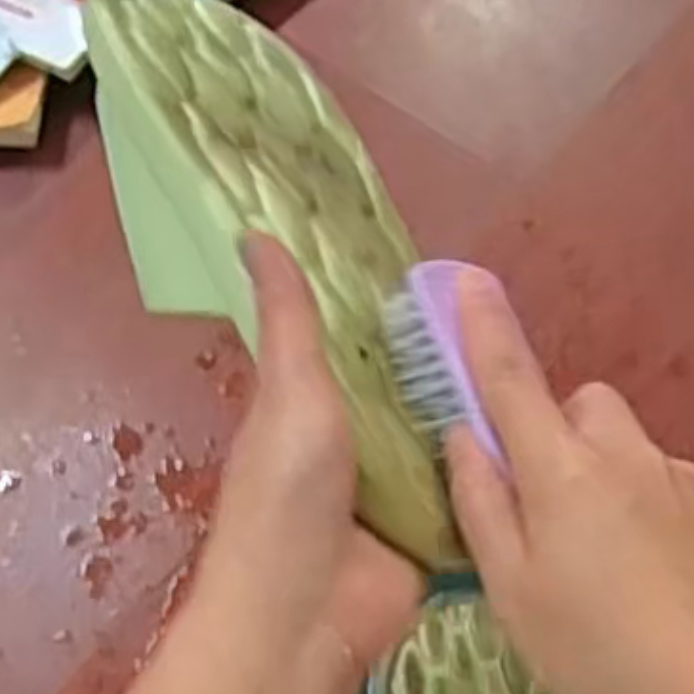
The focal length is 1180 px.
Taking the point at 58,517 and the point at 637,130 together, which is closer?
the point at 58,517

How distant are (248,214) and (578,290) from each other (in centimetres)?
55.7

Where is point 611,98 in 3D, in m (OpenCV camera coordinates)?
(0.219, -0.206, 0.991)

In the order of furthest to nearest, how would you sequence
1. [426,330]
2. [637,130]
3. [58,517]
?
[637,130]
[58,517]
[426,330]

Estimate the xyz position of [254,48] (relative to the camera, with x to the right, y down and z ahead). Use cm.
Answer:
(-3.7, -11.9, 47.1)

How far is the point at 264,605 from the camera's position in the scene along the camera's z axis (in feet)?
1.071

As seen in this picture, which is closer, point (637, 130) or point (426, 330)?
point (426, 330)

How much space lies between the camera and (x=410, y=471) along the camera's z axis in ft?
1.238

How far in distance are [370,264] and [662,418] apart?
0.503 metres

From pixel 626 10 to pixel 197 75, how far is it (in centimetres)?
69.8

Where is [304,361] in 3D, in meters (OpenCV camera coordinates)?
(-0.013, 0.004, 0.361)

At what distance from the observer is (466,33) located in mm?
1034

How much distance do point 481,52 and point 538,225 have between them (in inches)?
7.28

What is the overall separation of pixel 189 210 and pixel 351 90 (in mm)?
625

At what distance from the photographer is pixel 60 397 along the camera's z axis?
899 millimetres

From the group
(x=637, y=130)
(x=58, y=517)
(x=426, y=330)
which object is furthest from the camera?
(x=637, y=130)

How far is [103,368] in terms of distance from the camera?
90.7 centimetres

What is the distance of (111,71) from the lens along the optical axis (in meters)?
0.413

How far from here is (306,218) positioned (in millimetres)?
421

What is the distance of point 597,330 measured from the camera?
35.52 inches

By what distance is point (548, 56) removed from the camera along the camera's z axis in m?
1.016

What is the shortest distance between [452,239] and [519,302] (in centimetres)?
7.4

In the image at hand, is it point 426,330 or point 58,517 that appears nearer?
point 426,330
